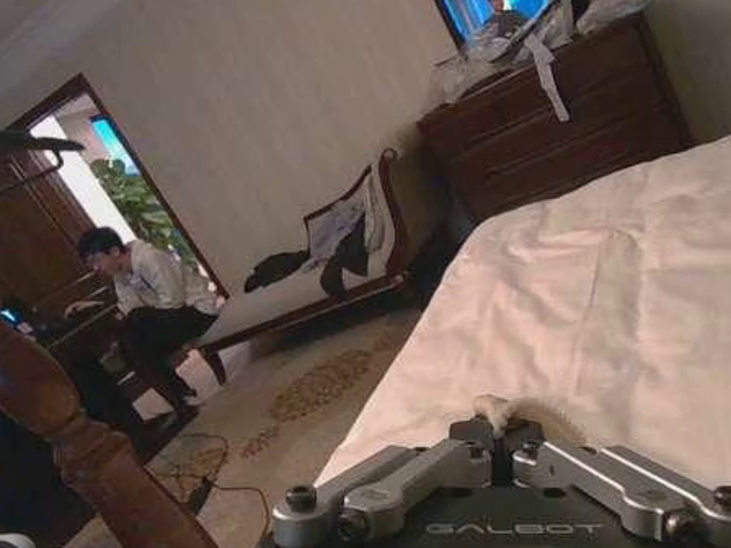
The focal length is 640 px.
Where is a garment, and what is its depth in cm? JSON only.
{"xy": [159, 281], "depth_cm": 364.3}
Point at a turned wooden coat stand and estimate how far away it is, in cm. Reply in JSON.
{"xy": [162, 537], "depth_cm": 87.2}
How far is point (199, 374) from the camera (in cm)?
439.0
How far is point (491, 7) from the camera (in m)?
3.323
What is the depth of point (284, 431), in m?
2.902
